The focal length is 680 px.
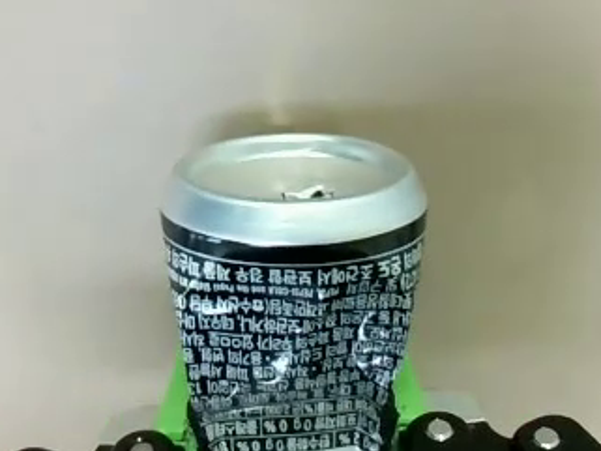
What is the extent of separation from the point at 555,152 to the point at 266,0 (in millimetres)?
77

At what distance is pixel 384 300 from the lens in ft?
0.388

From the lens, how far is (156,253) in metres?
0.164

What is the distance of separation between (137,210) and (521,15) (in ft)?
0.329

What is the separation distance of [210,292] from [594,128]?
0.334 feet

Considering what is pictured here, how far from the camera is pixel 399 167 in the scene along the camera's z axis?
0.409 feet

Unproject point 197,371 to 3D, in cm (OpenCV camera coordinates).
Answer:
(-1.8, 2.6, 11.9)

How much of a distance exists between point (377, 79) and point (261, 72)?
2.6 cm

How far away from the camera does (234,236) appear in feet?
0.363

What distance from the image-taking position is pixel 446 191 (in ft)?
0.526

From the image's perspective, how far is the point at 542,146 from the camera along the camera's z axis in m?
0.157

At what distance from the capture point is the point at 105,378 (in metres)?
0.178

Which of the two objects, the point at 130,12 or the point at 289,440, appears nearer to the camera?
the point at 289,440

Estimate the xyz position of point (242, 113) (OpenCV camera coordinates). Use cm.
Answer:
(-1.3, -2.5, 15.1)

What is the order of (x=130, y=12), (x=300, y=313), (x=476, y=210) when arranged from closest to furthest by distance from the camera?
(x=300, y=313) → (x=130, y=12) → (x=476, y=210)

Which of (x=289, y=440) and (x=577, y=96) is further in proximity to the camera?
(x=577, y=96)

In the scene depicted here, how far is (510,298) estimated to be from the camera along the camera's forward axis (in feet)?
0.565

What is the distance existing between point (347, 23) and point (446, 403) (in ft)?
0.268

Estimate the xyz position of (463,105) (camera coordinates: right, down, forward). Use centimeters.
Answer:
(3.7, -2.7, 15.3)

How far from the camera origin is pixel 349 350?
0.119m

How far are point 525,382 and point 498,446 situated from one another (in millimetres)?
75

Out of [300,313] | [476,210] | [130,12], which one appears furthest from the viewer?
[476,210]

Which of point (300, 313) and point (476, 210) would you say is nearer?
point (300, 313)
